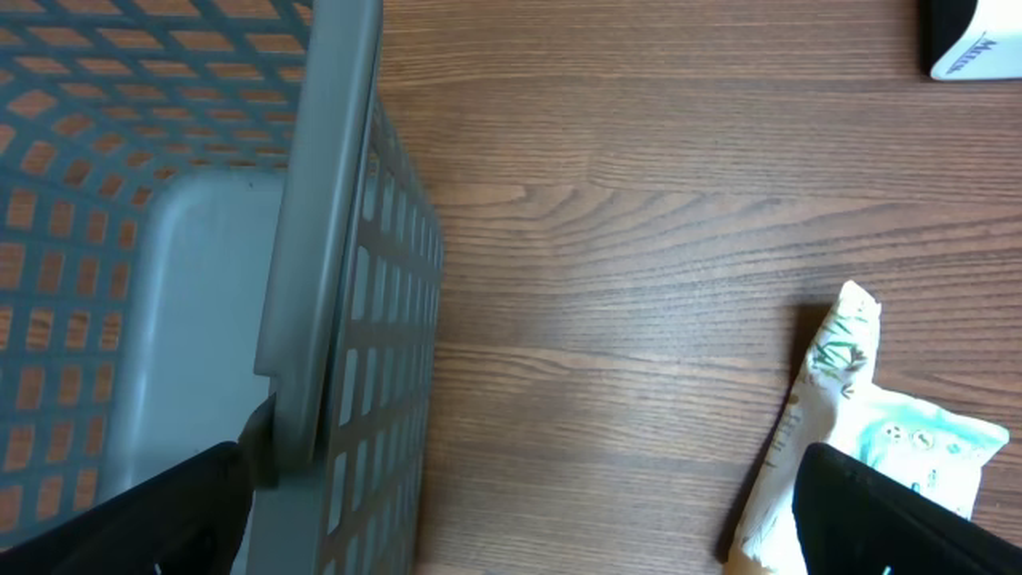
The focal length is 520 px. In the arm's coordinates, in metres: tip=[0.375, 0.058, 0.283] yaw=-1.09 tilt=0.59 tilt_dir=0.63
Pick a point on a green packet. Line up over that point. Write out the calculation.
Green packet: at (928, 446)
Spot straight below the gripper: (548, 384)
Error right in the image ≈ 0.236 m
Error up in the image ≈ -0.032 m
Image right, in the arm's axes = (cos(yaw), sin(yaw)) = (cos(-1.09), sin(-1.09)) = (0.462, -0.887)
Image up, in the arm's axes = (-sin(yaw), cos(yaw)) = (0.887, 0.462)
Move = error right * image right + error up * image up = 0.236 * (0.462, -0.887) + (-0.032) * (0.887, 0.462) = (0.081, -0.224) m
Goal = tip + move = (0.375, 0.058) + (0.081, -0.224) = (0.456, -0.166) m
Distance to move = sqrt(0.081^2 + (-0.224)^2) = 0.238 m
Lined up before the move (within 0.02 m)? 0.238 >= 0.02, so no
